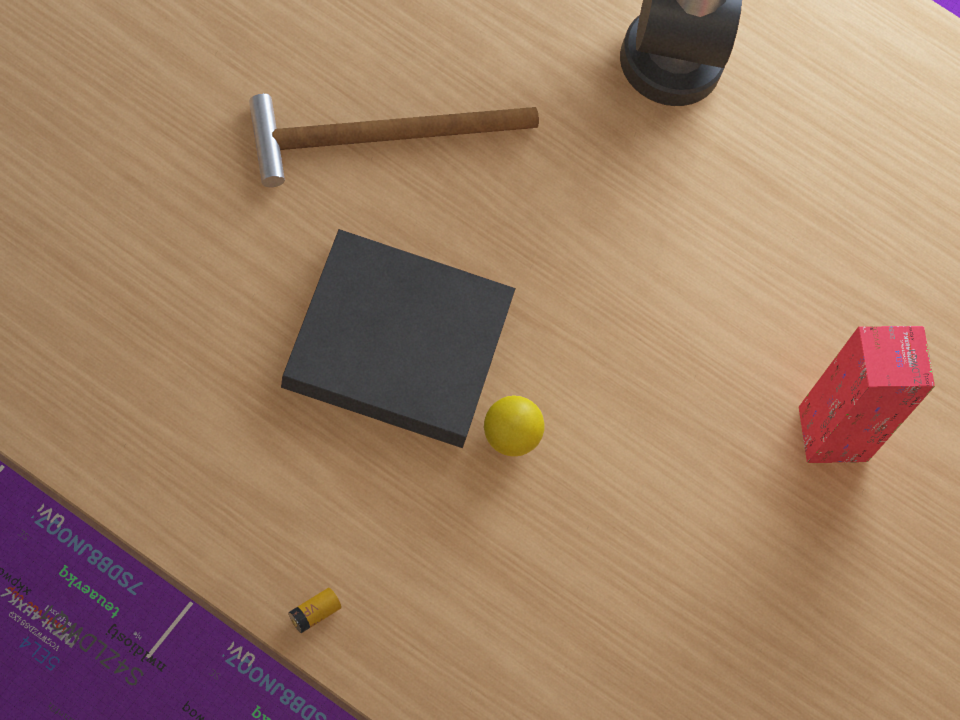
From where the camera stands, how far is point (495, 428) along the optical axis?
82.96 inches

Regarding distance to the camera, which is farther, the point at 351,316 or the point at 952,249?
the point at 952,249

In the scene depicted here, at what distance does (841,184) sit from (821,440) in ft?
1.224

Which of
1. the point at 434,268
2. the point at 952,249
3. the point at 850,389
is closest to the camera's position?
the point at 850,389

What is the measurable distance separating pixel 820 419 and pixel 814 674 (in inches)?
10.99

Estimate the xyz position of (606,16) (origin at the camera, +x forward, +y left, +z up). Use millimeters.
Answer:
(2414, -157, 426)

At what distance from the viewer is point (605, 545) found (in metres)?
2.127

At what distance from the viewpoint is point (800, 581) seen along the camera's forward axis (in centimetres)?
214.2

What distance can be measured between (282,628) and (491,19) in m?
0.813

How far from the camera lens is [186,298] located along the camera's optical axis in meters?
2.177

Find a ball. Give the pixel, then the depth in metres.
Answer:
[514,426], 2.100 metres

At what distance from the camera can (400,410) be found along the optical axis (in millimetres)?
2121

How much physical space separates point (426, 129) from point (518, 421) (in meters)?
0.398

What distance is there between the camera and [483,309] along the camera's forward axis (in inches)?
86.05

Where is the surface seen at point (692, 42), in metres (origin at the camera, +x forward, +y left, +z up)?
(2.277, -0.249, 0.371)

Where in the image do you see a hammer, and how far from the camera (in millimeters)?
(368,131), 2271 millimeters

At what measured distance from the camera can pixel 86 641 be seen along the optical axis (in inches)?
106.54

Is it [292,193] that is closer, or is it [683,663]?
[683,663]

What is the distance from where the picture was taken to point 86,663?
8.837 feet
